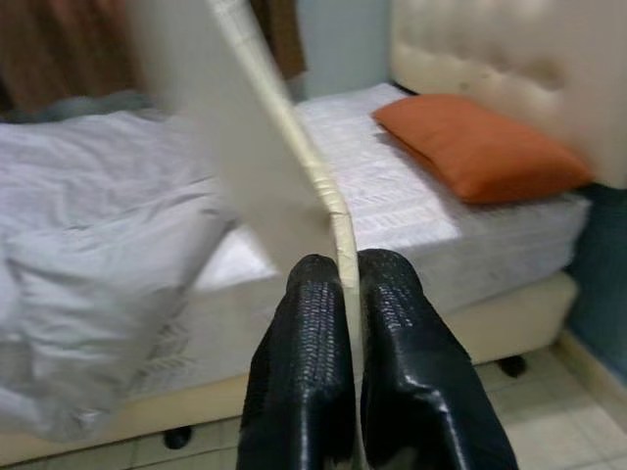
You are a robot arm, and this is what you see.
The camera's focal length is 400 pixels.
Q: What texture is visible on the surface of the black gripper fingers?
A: The black fingers have a finely ribbed texture.
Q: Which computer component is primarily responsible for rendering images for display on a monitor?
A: The graphics processing unit (GPU)
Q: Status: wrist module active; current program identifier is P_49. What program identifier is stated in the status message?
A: P_49
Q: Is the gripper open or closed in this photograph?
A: The gripper is closed on the edge of a thin, pale, flat object.
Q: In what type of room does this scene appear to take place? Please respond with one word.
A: Bedroom
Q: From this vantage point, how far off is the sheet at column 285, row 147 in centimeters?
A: 10.4 cm.
